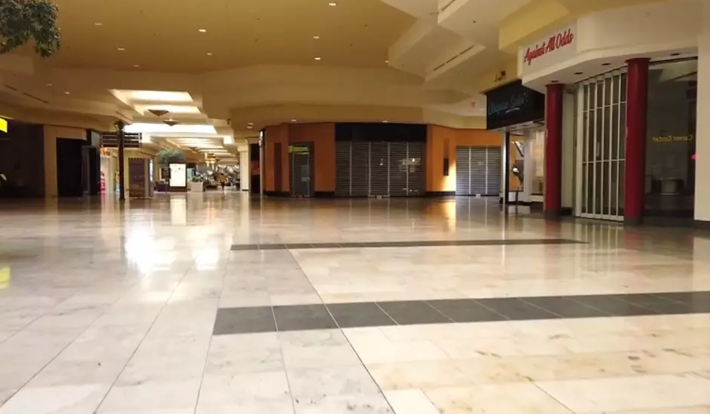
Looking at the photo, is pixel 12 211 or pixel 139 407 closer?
pixel 139 407

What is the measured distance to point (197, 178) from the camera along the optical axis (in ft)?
177

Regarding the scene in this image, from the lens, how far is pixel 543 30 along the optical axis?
39.8 feet

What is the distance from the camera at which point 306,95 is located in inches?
962

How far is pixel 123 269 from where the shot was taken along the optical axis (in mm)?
6093

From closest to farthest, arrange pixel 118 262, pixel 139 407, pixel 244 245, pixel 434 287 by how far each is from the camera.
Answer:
pixel 139 407
pixel 434 287
pixel 118 262
pixel 244 245

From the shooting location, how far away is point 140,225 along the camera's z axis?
1189 centimetres

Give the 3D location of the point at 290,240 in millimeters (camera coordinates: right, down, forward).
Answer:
(-1059, 548, 9076)

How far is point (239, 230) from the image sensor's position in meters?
10.8

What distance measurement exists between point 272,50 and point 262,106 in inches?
289

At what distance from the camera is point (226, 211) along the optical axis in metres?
18.0

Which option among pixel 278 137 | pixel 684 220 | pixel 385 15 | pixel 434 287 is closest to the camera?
pixel 434 287

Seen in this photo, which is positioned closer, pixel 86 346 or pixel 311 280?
pixel 86 346

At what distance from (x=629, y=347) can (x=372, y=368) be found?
1.56 m

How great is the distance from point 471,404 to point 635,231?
969cm

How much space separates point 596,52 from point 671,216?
3994 millimetres

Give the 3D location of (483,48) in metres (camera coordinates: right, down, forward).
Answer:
(3.60, -4.43, 15.59)

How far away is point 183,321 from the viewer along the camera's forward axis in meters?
3.85

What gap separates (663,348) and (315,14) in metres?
14.0

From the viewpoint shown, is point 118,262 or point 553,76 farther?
point 553,76

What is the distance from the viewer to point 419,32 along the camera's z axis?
16.5 meters

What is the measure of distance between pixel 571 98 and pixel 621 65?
8.67ft

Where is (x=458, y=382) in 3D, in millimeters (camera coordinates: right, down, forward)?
(504, 854, 2699)
